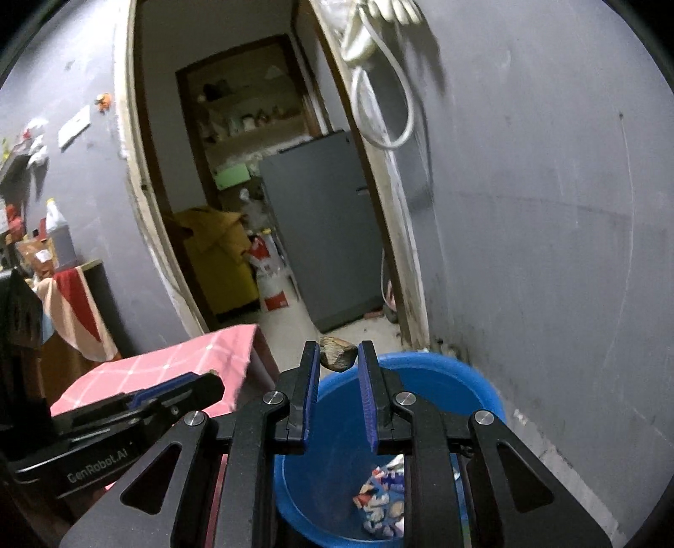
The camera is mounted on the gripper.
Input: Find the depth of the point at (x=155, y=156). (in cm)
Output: roughly 64.8 centimeters
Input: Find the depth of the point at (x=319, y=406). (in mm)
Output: roughly 334 millimeters
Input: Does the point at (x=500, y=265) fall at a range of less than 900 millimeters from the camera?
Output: yes
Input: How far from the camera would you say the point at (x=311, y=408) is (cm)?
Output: roughly 7.9 centimeters
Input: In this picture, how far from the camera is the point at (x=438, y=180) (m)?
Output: roughly 0.647 meters
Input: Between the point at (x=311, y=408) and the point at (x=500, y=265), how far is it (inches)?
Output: roughly 23.6 inches
